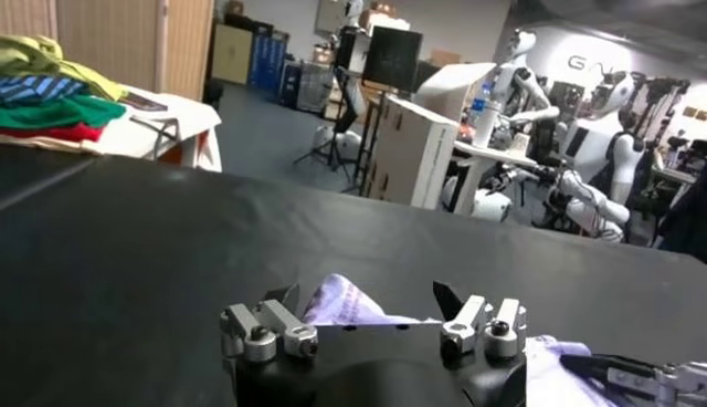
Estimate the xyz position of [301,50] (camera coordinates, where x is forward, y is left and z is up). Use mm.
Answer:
(6744, 983, 2873)

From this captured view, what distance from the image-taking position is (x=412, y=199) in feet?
4.73

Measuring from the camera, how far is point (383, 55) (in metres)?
2.14

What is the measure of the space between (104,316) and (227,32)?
7464 mm

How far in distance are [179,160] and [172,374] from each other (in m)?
0.98

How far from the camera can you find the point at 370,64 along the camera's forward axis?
7.123ft

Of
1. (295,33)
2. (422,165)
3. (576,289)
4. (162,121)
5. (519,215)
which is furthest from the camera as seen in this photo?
(295,33)

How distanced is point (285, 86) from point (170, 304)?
6603mm

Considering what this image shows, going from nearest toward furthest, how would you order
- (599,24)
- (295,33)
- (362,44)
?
1. (362,44)
2. (599,24)
3. (295,33)

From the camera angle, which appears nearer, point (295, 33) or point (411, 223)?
point (411, 223)

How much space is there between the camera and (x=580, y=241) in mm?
714

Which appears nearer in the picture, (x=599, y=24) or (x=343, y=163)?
(x=343, y=163)

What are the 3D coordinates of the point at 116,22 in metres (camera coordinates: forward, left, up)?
(1.759, 1.161, 0.890)

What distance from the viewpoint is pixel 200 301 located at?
325 millimetres

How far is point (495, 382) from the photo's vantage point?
14.2 centimetres

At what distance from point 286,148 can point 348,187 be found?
1.02 metres

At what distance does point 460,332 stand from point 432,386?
0.04 meters

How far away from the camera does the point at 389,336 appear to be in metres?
0.17

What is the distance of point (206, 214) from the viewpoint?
0.47 m

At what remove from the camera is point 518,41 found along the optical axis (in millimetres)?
2681

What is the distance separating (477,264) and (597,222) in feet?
5.79

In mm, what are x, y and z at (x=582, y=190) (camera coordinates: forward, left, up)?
(1699, -1079, 67)

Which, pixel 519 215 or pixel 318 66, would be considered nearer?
pixel 519 215
